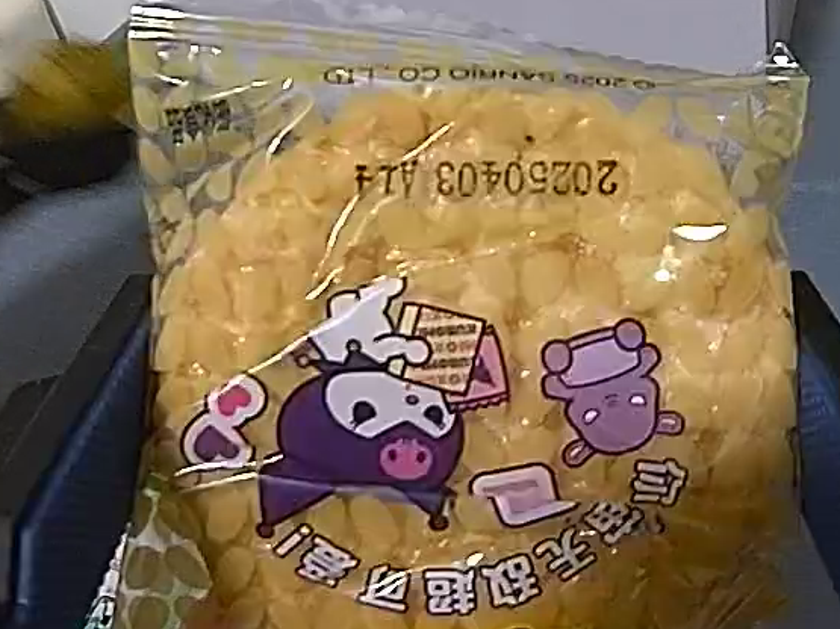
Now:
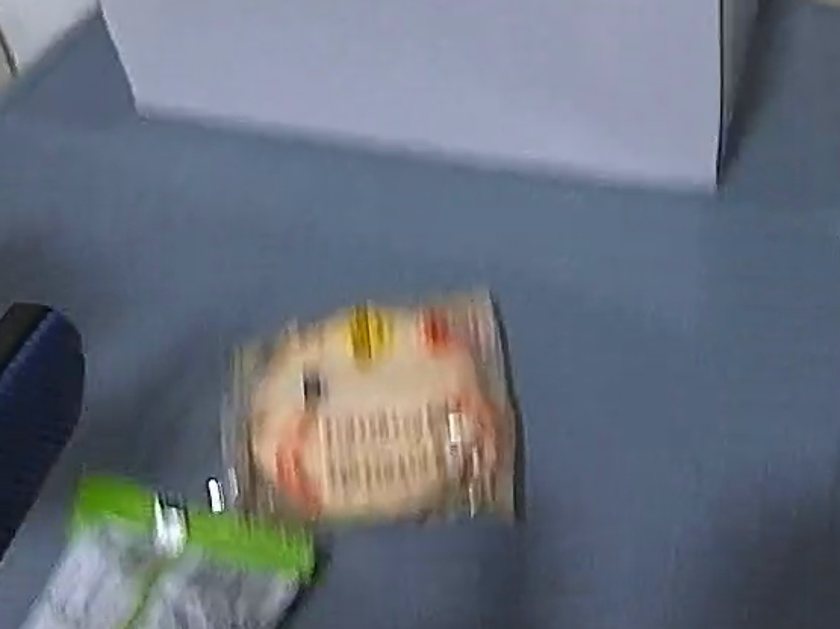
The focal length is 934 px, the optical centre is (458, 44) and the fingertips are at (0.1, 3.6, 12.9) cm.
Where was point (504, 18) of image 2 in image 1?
out of view
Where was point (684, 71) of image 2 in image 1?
[730, 44]
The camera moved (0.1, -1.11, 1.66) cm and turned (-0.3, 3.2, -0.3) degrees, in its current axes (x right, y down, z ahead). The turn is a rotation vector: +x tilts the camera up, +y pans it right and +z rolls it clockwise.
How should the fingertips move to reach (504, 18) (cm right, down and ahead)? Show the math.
Match in image 1: out of view, so can't triangulate
Depth by eye ≈ 33.3 cm
Right of the camera = (x − centre x) × depth ÷ focal length = (504 − 458) × 33.3 ÷ 934 = 1.6 cm
Down from the camera = (y − centre y) × depth ÷ focal length = (18 − 44) × 33.3 ÷ 934 = -0.9 cm
From the fingertips = (right, down, depth) − fingertips = (1.6, -0.9, 33.3) − (0.1, 3.6, 12.9) = (1.5, -4.5, 20.4) cm
Between the fingers? no
